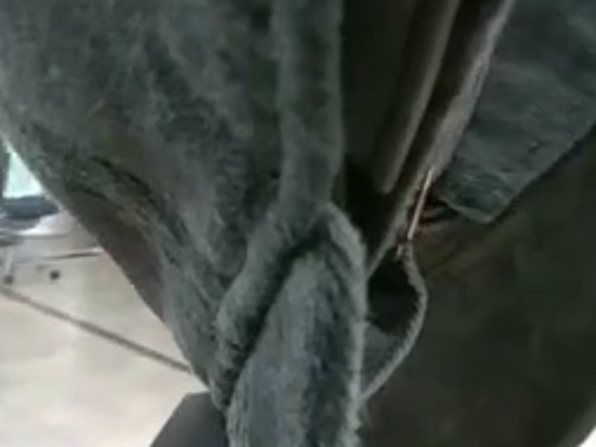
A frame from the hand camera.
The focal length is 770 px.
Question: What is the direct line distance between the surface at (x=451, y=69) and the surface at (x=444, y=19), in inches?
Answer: 0.2 in

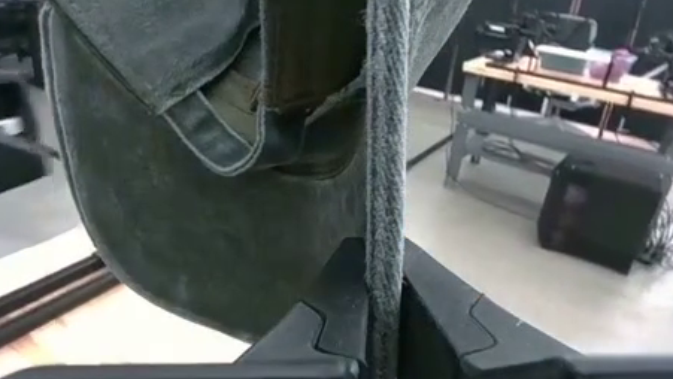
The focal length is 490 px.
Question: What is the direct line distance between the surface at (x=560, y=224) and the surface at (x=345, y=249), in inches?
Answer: 108.1 in

